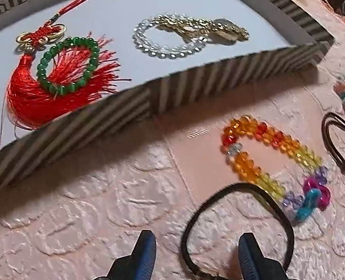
(1) Find which of the red tassel knot at <38, 90> and point <72, 121> lies farther from the camera. Use a full sentence.
Solution: Of the pair the red tassel knot at <38, 90> and point <72, 121>, the one farther out is the red tassel knot at <38, 90>.
(2) Estimate the distance that separates the red tassel knot at <38, 90> and the striped box at <105, 109>. Use a full sentence.
Solution: The 3D distance between the red tassel knot at <38, 90> and the striped box at <105, 109> comes to 7.8 centimeters.
(3) What distance separates the striped box at <105, 109> from the camera? Use a full sentence.
Solution: The distance from the camera to the striped box at <105, 109> is 12.5 centimeters.
(4) which is nearer, point <306, 156> or point <126, 220>
Use a full sentence.
Solution: Comparing point <306, 156> and point <126, 220>, the smaller distance from the camera belongs to point <126, 220>.
(5) Answer this for the image: point <279, 185> closer to the camera than point <220, 104>? True or false?
Solution: true
(6) What's the as-the-crow-flies distance from point <220, 104> to point <279, 185>? Use a full sentence.
Solution: Point <220, 104> and point <279, 185> are 6.8 centimeters apart.
(7) Please compute the straight-line distance between point <72, 121> and point <148, 111>. Use a full sentence.
Solution: The straight-line distance between point <72, 121> and point <148, 111> is 4.8 centimeters.
(8) distance from camera to point <148, 111>? Use a full sentence.
Solution: Point <148, 111> sits 14.9 centimeters from the camera.
